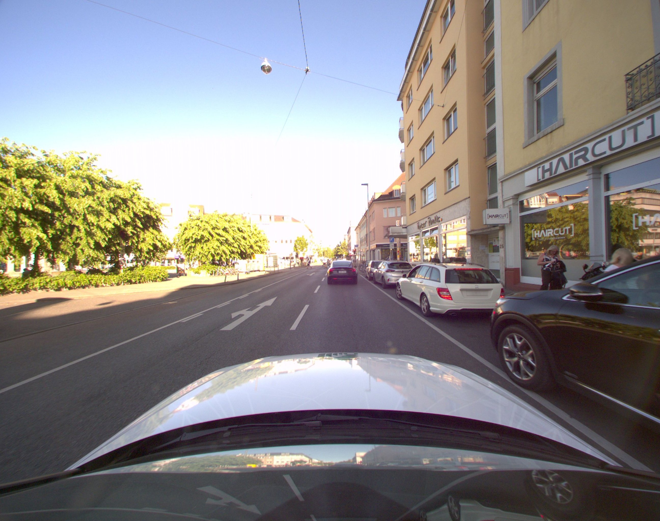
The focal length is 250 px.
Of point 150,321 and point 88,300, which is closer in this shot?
point 150,321

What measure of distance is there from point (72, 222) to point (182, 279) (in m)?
8.41

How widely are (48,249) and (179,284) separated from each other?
21.1ft

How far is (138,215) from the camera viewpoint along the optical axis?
17.4 m

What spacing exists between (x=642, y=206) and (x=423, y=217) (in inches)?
426

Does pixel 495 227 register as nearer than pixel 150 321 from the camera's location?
No

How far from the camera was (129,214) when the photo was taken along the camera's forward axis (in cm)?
1599

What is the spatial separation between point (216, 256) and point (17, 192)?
14.4m

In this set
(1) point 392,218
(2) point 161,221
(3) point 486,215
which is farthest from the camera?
(1) point 392,218

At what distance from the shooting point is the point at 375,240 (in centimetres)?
4301

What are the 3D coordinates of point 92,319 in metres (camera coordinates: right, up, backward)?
(-7.46, -1.85, -7.61)

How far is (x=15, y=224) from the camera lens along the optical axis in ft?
38.9

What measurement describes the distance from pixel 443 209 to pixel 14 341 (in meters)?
17.9

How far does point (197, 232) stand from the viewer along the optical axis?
78.0 ft

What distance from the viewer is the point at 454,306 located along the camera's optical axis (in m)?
5.70

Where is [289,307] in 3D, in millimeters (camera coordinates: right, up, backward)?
(-1463, -1543, -7990)

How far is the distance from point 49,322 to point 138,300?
391 cm

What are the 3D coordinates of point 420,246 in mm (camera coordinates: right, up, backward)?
(6962, 1023, -19971)

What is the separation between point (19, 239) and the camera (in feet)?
39.8

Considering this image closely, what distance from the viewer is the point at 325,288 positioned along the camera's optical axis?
41.8 feet

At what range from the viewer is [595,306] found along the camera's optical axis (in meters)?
2.15

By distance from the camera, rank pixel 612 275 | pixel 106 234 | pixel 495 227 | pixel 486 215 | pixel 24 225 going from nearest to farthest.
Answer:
pixel 612 275
pixel 486 215
pixel 495 227
pixel 24 225
pixel 106 234
